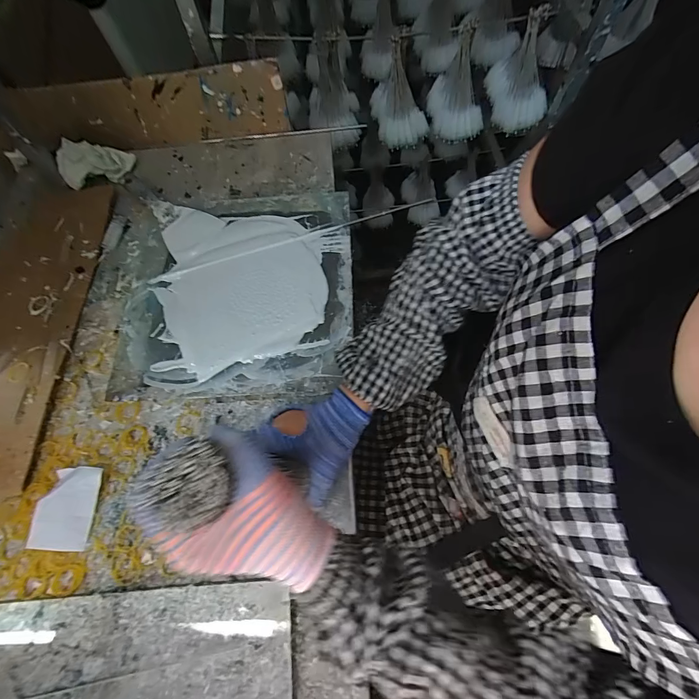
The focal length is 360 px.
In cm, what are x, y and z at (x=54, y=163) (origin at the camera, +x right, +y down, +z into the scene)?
(-48.1, -30.4, 58.1)

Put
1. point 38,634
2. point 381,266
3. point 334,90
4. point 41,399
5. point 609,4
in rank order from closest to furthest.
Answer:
point 38,634 < point 41,399 < point 609,4 < point 334,90 < point 381,266

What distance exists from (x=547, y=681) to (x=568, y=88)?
95.1cm

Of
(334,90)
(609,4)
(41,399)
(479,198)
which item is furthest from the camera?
(334,90)

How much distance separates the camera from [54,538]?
1.345ft

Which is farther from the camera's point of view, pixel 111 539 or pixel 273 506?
pixel 111 539

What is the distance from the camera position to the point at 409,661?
0.229 m

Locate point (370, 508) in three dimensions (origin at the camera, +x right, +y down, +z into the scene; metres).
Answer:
(0.030, 0.230, 0.515)

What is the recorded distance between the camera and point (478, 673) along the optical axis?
0.234 meters

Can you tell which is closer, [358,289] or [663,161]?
[663,161]

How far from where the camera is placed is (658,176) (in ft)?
0.579

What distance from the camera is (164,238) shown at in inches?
22.48

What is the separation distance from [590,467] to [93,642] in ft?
1.632

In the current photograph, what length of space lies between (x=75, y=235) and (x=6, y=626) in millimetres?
519

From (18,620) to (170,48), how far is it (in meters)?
1.064

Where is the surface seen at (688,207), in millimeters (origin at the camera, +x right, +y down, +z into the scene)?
(160, -67, 169)

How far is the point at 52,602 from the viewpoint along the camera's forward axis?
384mm

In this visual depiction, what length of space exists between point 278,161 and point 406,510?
0.617 meters

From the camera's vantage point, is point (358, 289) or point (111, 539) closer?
point (111, 539)

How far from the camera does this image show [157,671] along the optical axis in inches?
14.14

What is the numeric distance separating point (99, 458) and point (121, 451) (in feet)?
0.091

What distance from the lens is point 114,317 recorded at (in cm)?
53.1

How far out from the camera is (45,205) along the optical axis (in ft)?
1.937
